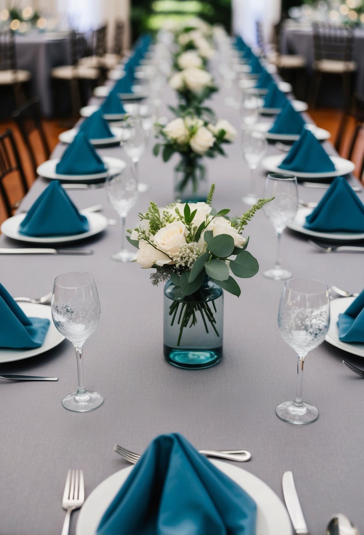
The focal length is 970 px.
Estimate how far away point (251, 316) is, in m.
1.703
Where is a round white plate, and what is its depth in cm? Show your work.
Pixel: (308, 176)
Edge pixels: (261, 165), (353, 170)
Size in the image = sqrt((353 - 261)**2 + (170 - 165)**2) = 92 px
True size ~ 24.4 cm
Depth = focal length * true size / size in the image = 970 * 24.4 / 92 = 257.3 cm
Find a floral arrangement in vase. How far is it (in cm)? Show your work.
Pixel: (193, 272)
Edge pixels: (195, 366), (211, 186)
Size in the image = sqrt((211 - 195)**2 + (366 - 186)**2) = 181 px
True size ~ 27.1 cm
Depth = focal length * true size / size in the image = 970 * 27.1 / 181 = 145.2 cm
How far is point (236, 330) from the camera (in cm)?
165.1
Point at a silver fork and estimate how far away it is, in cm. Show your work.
Pixel: (207, 452)
Edge pixels: (113, 450), (250, 455)
Size in the image = sqrt((250 - 113)**2 + (455 - 450)**2) = 137 px
True size ~ 18.4 cm
Depth = focal length * true size / size in the image = 970 * 18.4 / 137 = 130.3 cm
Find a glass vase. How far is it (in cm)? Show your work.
Pixel: (193, 326)
Edge pixels: (192, 368), (206, 276)
Size in the image = sqrt((206 - 192)**2 + (368 - 276)**2) = 93 px
True size ~ 14.4 cm
Depth = focal length * true size / size in the image = 970 * 14.4 / 93 = 150.2 cm
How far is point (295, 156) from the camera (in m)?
2.525
